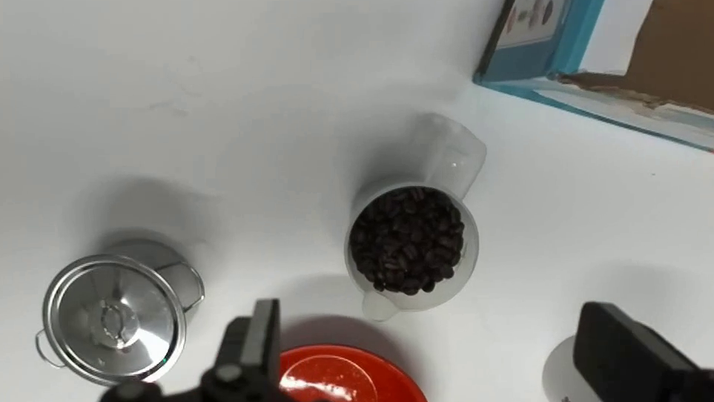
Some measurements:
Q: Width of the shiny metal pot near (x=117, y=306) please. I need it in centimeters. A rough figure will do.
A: 9 cm
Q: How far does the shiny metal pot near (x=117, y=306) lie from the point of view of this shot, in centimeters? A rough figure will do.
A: 37 cm
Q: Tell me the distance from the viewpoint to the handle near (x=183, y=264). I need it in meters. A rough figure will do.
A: 0.42 m
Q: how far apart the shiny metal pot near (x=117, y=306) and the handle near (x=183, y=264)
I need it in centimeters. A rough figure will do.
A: 7 cm
